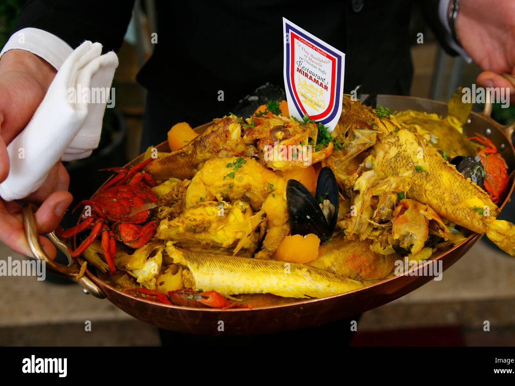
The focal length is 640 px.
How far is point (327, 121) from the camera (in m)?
0.736
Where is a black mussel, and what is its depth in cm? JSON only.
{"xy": [314, 206], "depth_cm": 66.3}
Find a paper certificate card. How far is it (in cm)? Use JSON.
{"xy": [312, 77], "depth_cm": 72.1}
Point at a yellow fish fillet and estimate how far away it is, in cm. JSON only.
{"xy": [258, 275], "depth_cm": 64.7}
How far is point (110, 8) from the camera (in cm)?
88.3
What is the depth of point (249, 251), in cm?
69.9
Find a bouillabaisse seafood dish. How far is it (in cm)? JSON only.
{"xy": [295, 206], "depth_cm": 66.8}
